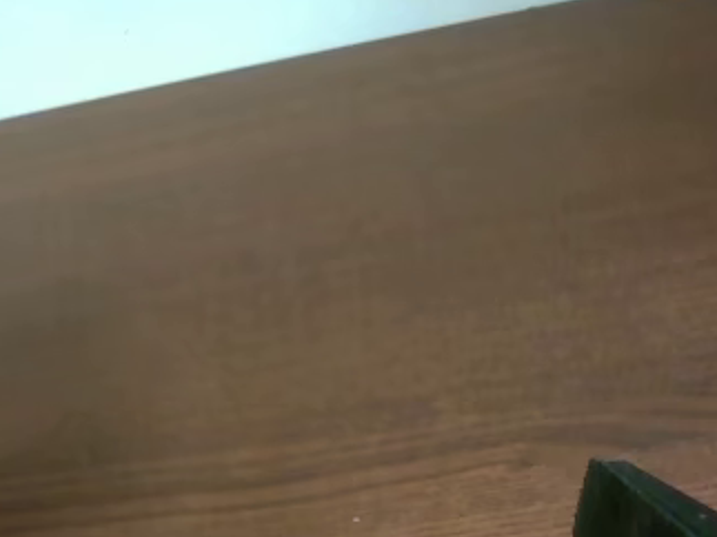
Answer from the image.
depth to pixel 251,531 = 10.7 inches
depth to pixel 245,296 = 14.8 inches
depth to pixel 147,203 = 17.9 inches
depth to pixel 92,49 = 22.4 inches
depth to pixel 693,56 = 20.8 inches
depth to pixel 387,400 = 12.4 inches
